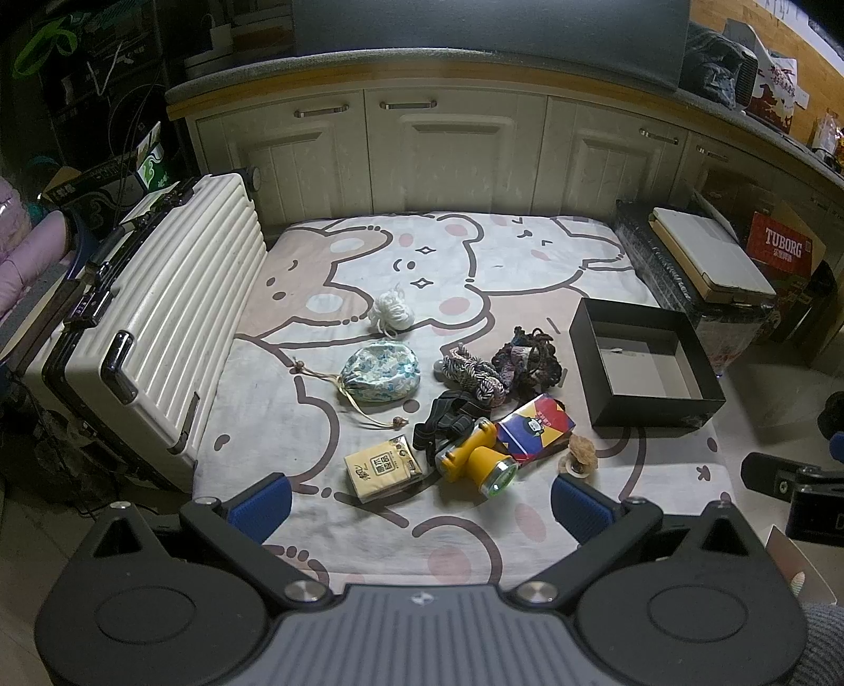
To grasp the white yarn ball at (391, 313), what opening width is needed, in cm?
It measures about 5.7 cm.
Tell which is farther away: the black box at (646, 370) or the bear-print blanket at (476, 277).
My answer is the bear-print blanket.
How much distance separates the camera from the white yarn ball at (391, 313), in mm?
Its depth is about 551 mm.
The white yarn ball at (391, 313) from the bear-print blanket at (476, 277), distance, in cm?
Somewhere around 19.3 cm.
